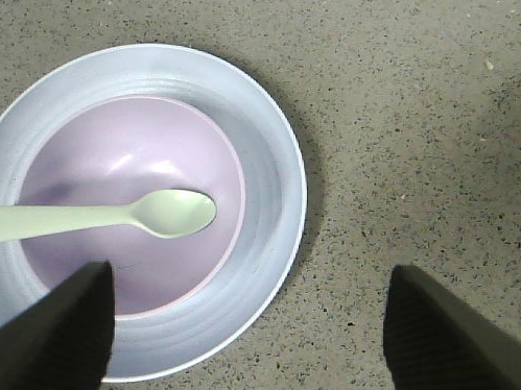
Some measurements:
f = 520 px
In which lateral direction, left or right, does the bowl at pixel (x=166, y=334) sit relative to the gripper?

left

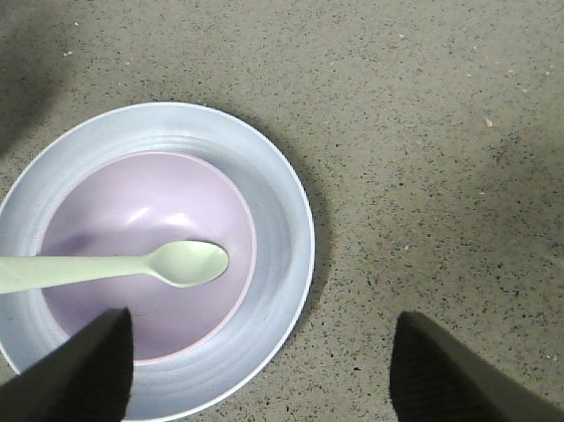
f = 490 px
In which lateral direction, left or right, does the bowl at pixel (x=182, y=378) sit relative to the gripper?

left

